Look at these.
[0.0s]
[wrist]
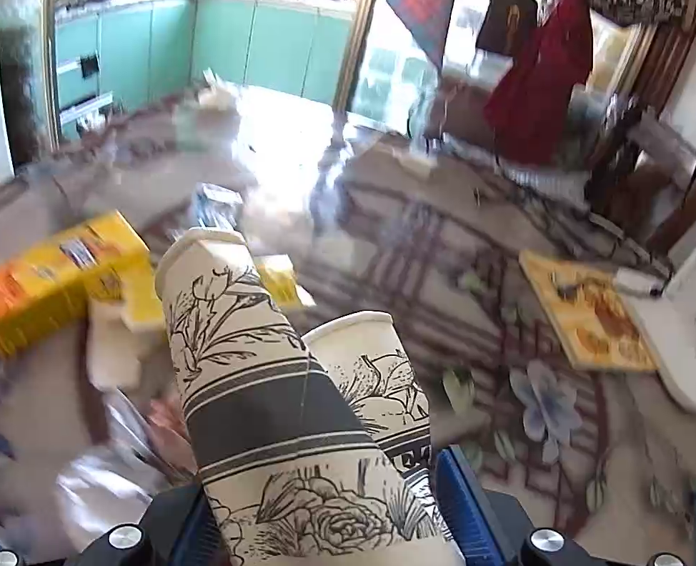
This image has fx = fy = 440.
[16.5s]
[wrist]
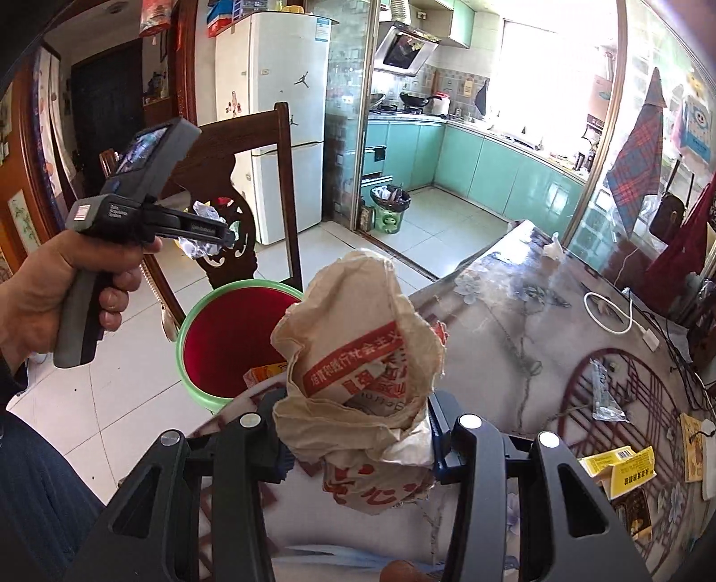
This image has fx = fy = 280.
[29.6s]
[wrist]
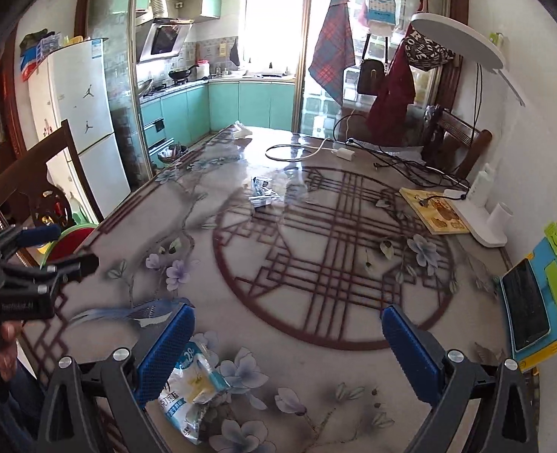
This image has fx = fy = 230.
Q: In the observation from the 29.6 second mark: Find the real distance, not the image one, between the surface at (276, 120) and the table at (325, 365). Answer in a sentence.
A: Measured in 3D, the distance from the surface at (276, 120) to the table at (325, 365) is 2743 mm.
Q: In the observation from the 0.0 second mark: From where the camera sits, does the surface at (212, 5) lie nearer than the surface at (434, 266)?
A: No.
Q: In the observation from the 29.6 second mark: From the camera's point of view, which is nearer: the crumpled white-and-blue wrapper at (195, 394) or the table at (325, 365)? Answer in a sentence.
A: Between the crumpled white-and-blue wrapper at (195, 394) and the table at (325, 365), the lens is nearest to the crumpled white-and-blue wrapper.
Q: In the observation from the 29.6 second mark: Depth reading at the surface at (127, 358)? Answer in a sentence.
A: The surface at (127, 358) has a depth from the camera of 60 mm.
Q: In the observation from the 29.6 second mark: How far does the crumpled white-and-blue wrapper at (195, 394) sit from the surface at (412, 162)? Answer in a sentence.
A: Taking depth into account, the surface at (412, 162) and the crumpled white-and-blue wrapper at (195, 394) are 788 mm apart.
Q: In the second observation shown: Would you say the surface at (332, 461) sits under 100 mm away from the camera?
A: Yes.
